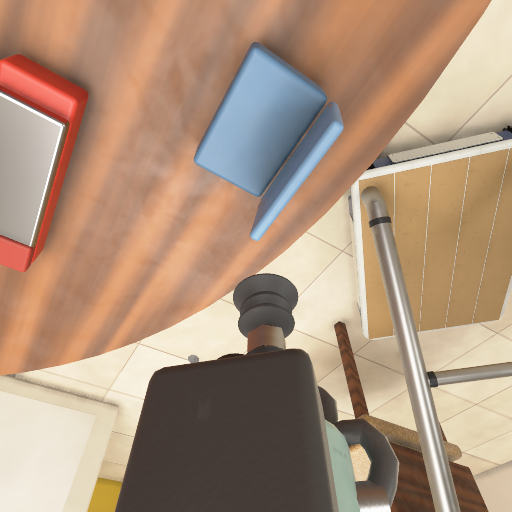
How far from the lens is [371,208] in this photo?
3.020ft

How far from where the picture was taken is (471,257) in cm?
112.8

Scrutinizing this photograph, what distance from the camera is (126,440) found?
221.8 cm

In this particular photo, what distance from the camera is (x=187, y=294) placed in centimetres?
38.7

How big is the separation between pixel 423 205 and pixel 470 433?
1.92 m

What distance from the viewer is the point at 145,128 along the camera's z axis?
274mm

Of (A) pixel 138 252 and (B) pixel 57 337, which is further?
(B) pixel 57 337

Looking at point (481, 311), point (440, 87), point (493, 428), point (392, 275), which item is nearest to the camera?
point (392, 275)

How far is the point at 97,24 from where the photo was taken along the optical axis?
0.23m

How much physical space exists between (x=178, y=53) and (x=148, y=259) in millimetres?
190

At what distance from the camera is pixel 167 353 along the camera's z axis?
5.455 feet

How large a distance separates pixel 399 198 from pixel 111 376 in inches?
62.18

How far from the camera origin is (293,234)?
33.7 cm

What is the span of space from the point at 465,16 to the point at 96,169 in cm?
29.0

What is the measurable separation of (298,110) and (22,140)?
0.19 m

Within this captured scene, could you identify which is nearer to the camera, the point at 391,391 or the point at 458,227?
the point at 458,227

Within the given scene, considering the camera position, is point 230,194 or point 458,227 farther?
point 458,227

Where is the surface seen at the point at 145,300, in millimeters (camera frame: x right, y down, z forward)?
(-123, 49, 392)

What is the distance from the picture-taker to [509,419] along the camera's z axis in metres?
2.08

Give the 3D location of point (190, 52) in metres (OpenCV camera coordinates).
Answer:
(-0.045, -0.140, 0.242)

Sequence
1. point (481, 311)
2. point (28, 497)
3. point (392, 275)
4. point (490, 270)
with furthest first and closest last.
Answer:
point (28, 497)
point (481, 311)
point (490, 270)
point (392, 275)

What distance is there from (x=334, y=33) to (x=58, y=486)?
200.2 centimetres

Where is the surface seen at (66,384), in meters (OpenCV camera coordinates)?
(-0.979, 0.664, 1.821)
